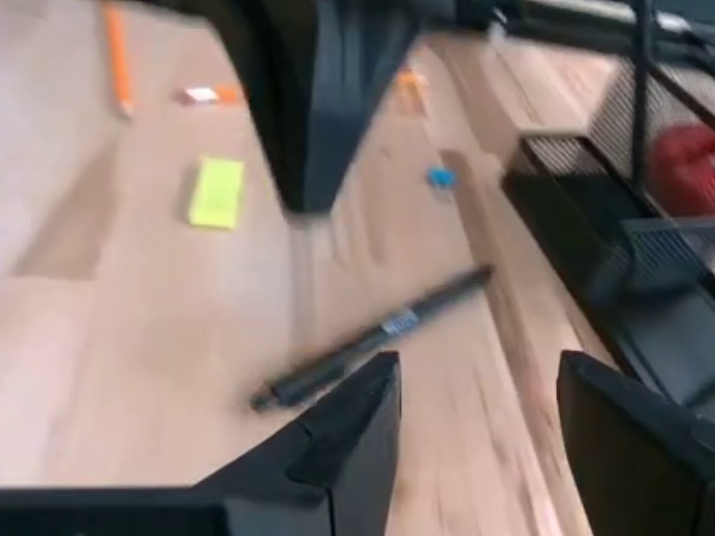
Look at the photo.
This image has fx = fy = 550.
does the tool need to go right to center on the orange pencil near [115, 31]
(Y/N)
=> N
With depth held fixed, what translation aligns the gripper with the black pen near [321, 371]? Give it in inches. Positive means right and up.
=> (-2.3, -2.3)
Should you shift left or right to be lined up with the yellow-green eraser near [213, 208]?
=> left
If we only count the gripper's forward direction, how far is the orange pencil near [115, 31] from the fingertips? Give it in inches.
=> 12.3
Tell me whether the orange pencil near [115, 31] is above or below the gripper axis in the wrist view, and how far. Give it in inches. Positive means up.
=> +3.3
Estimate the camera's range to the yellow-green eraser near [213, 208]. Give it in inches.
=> 11.0
